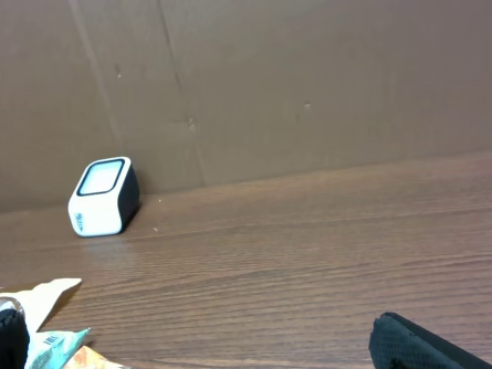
Along the gripper's pointing direction, the teal packet lies ahead of the fingertips by 7.0 inches.
Lining my fingers up with the teal packet takes a sideways move of 5.6 inches left.
